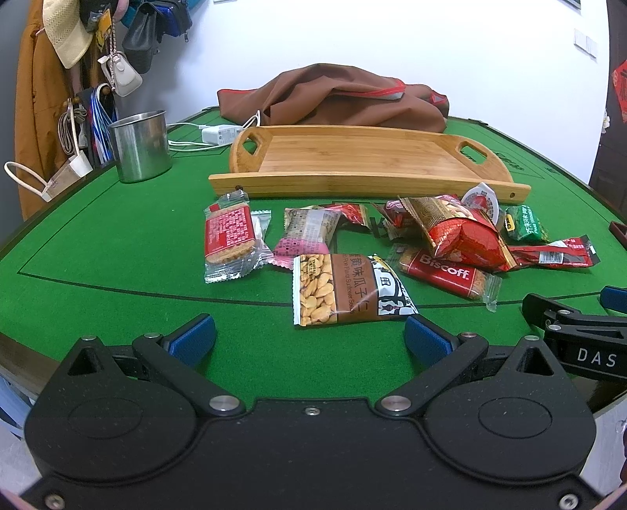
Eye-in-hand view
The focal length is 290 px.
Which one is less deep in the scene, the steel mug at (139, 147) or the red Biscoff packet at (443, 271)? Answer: red Biscoff packet
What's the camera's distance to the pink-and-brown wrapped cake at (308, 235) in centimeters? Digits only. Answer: 20.3
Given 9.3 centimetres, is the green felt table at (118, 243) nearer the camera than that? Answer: No.
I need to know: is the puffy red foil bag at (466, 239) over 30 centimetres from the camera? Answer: No.
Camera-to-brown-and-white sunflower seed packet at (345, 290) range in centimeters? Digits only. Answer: 16.7
